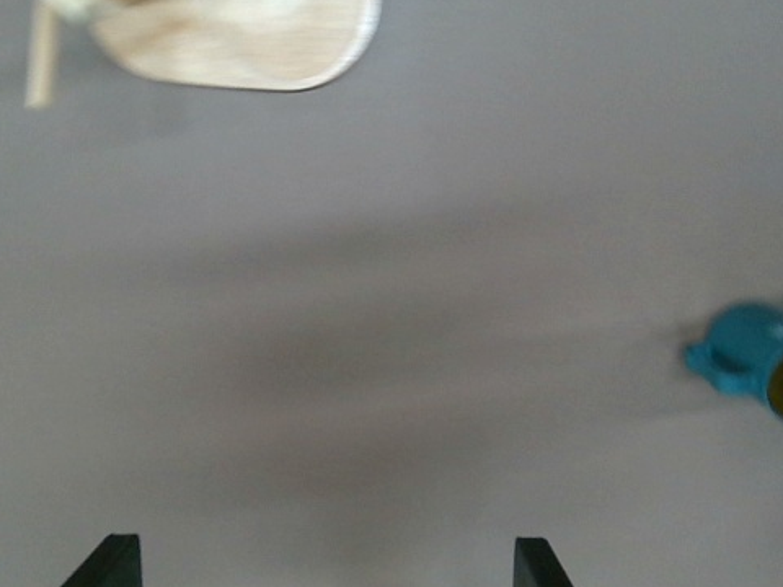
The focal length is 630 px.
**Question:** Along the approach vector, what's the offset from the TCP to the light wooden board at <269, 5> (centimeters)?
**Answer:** The light wooden board at <269, 5> is 33 cm ahead.

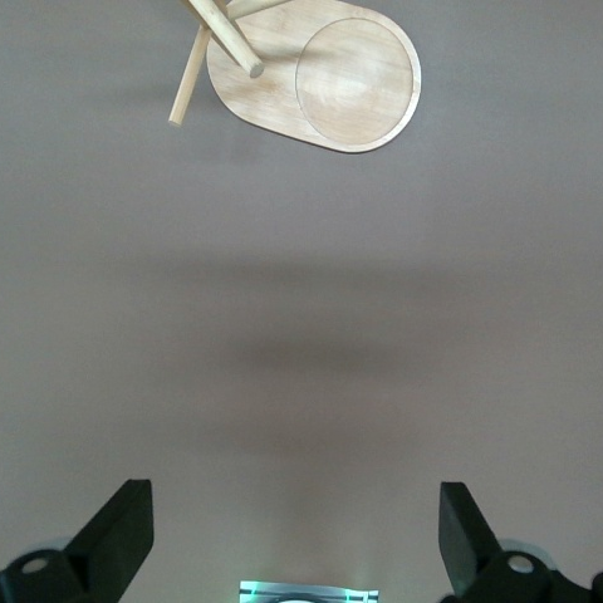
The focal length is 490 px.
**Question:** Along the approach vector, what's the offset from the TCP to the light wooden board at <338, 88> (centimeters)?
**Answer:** The light wooden board at <338, 88> is 35 cm ahead.

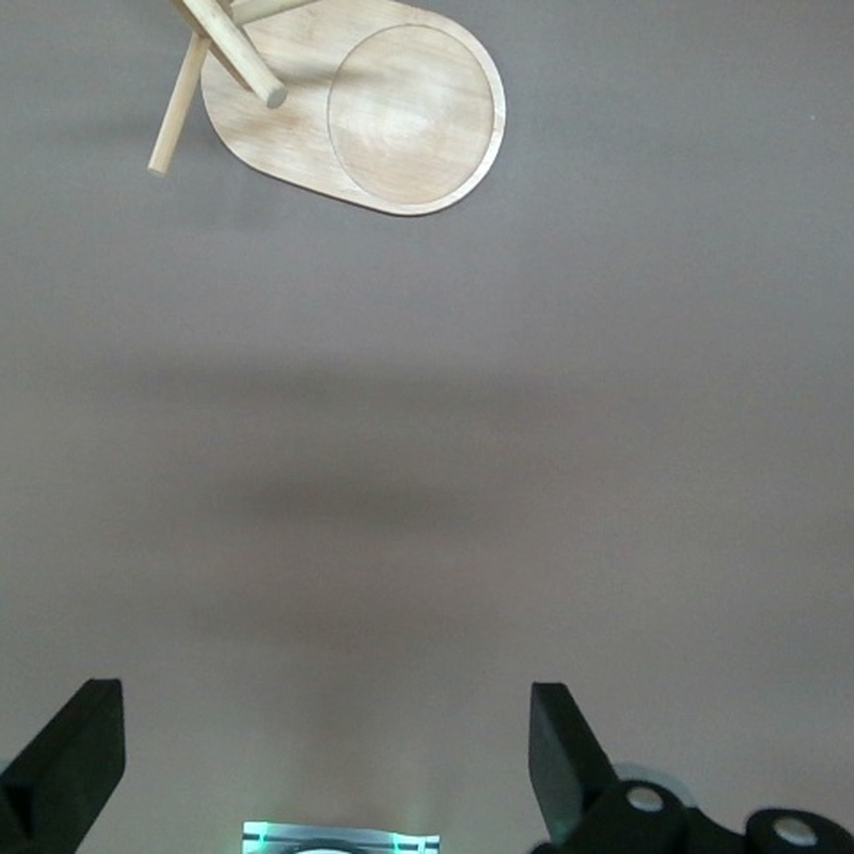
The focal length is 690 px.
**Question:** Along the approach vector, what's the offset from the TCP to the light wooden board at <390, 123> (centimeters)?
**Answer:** The light wooden board at <390, 123> is 35 cm ahead.

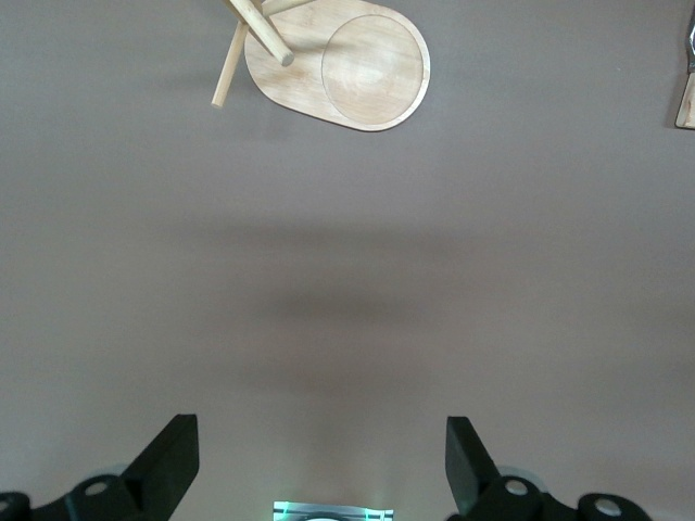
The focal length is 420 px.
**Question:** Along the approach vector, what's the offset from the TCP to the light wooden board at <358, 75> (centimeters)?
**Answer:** The light wooden board at <358, 75> is 35 cm ahead.

